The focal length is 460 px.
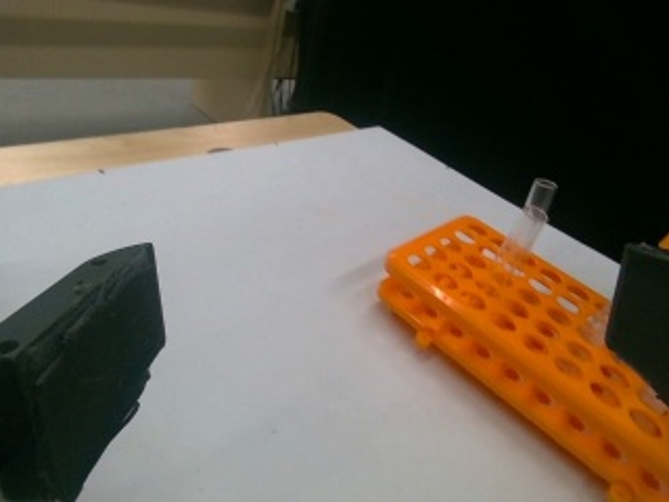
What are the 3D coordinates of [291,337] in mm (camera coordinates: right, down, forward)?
(-28, 57, 299)

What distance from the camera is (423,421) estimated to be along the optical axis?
0.271 meters

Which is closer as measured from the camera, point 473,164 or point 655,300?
point 655,300

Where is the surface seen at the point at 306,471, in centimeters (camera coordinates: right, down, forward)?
(-1.4, 11.2, 22.9)

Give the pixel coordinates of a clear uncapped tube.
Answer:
(534, 214)

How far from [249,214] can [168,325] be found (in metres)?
0.146

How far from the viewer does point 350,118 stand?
155.9cm

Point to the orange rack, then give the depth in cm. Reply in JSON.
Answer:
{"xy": [521, 335], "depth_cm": 28.1}

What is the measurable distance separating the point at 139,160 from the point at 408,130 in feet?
3.505

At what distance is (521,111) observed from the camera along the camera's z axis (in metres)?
1.125

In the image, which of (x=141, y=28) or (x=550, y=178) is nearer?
(x=550, y=178)

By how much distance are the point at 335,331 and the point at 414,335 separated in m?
0.060

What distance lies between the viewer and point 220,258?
0.345m

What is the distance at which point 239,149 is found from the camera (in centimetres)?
49.7

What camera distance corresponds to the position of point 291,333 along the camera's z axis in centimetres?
30.2

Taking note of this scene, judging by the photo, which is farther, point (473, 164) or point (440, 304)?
point (473, 164)

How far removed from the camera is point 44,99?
1983 mm

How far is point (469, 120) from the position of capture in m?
1.238

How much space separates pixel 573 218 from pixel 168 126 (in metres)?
1.702
